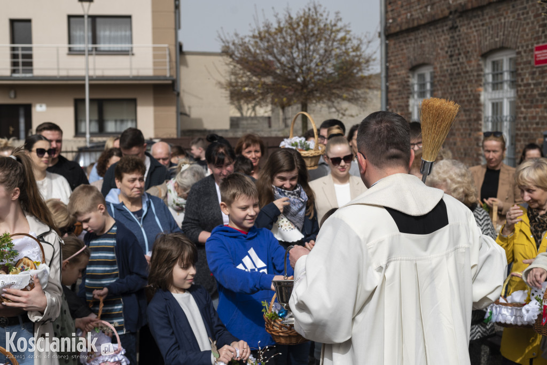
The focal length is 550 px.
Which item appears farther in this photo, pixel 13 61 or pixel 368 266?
pixel 13 61

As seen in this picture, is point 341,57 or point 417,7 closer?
point 417,7

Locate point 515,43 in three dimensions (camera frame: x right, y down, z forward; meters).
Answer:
(4.78, -2.74, 10.85)

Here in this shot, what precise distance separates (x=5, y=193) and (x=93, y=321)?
1264mm

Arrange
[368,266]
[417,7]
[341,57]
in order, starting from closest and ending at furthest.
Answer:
1. [368,266]
2. [417,7]
3. [341,57]

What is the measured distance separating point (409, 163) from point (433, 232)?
1.10ft

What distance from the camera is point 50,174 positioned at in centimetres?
577

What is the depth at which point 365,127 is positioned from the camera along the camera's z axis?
2434 mm

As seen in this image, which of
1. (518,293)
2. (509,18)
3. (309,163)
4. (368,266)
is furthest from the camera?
(509,18)

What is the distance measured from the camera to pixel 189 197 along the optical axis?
16.4 ft

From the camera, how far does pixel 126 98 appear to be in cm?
2517

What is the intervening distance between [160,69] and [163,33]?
5.19 feet

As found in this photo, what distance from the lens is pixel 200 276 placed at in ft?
15.6

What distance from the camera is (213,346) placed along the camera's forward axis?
137 inches

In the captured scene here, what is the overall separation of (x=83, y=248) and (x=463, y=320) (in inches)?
105

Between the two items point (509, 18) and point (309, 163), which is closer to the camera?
point (309, 163)

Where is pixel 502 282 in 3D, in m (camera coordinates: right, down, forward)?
(1.07, 0.47, 2.58)

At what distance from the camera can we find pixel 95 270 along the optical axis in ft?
13.9

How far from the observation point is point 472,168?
7.18m

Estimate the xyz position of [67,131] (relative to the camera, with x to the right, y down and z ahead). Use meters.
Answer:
(-9.37, -2.33, 24.97)

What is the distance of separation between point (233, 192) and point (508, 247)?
2317 millimetres

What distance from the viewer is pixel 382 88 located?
599 inches

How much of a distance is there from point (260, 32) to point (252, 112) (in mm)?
11803
